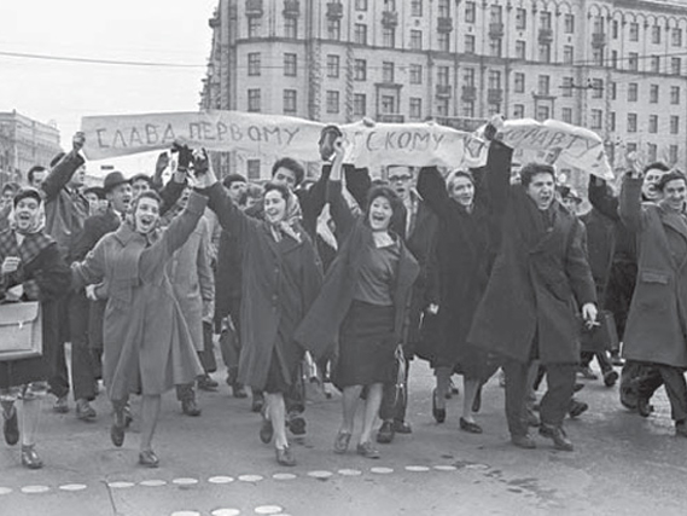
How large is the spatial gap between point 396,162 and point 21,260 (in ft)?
10.0

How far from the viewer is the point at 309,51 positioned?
2905 inches

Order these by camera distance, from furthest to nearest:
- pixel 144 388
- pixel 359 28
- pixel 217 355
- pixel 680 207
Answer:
pixel 359 28 → pixel 217 355 → pixel 680 207 → pixel 144 388

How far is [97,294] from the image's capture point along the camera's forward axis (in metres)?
7.26

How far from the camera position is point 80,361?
28.1 ft

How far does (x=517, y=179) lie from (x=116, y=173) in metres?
3.33

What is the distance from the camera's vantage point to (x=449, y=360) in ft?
27.2

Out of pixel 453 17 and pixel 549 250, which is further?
pixel 453 17

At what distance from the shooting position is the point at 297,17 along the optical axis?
73.7 meters

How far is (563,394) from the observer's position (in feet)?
24.4

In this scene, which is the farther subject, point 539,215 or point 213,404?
point 213,404

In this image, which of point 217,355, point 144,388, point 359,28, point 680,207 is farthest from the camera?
point 359,28

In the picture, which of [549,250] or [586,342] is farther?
[586,342]

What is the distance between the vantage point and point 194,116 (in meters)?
8.26

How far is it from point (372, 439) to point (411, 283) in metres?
1.18

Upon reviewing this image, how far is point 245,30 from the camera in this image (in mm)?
73835

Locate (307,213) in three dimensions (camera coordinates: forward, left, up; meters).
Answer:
(8.71, 0.29, 0.36)

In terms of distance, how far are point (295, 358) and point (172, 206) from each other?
5.29 ft

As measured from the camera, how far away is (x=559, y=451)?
7.51 metres

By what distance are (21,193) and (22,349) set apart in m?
1.05

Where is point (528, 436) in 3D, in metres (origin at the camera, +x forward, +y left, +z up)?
(7.67, -1.33, -1.28)

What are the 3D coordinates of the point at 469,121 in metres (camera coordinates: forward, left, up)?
(69.91, -8.20, 8.91)

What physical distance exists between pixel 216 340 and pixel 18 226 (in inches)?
263
